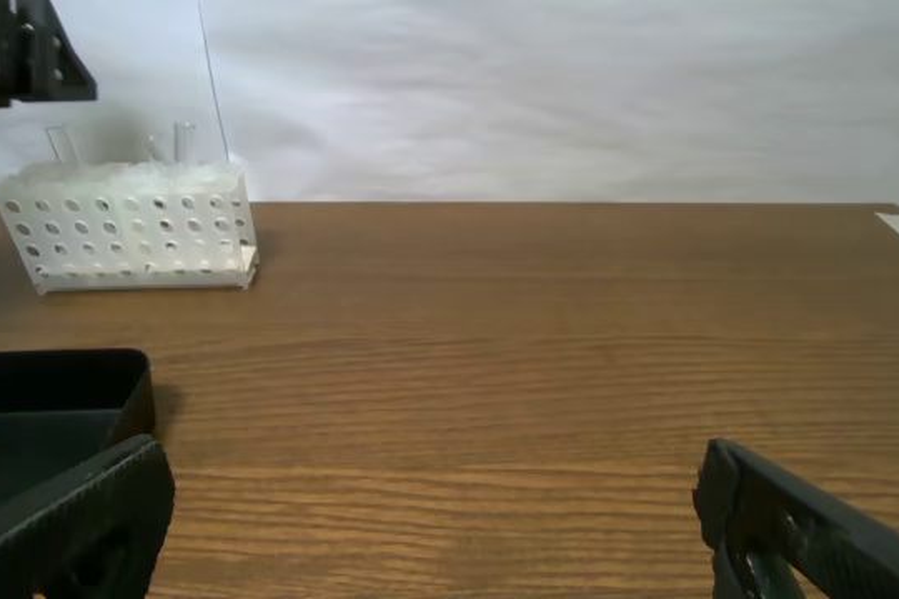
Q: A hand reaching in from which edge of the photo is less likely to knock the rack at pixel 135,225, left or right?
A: Right.
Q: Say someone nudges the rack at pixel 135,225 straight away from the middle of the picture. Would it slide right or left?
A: Left.
